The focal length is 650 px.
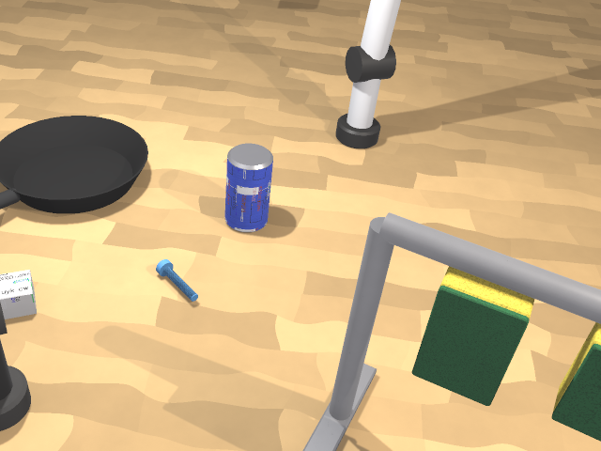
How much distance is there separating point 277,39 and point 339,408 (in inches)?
41.19

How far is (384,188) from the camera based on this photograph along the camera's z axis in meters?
1.114

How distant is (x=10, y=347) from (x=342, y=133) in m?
0.675

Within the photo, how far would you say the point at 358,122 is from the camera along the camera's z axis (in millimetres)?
1184

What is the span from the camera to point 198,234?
3.187ft

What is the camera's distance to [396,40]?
1606 millimetres

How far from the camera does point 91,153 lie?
1098mm

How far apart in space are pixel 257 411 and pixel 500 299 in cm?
33.5

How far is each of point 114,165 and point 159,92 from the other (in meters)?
0.273

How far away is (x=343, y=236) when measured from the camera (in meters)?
1.003

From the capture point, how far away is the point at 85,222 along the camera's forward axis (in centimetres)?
96.6

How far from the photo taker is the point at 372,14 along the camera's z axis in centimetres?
105.8

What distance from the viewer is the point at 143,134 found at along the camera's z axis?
3.828ft

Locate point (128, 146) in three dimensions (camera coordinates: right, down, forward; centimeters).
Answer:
(-29.2, -13.4, 109.5)

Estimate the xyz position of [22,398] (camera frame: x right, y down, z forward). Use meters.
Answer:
(-0.297, 0.185, 0.686)

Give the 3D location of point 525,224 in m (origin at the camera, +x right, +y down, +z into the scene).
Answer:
(0.365, -0.002, 1.076)
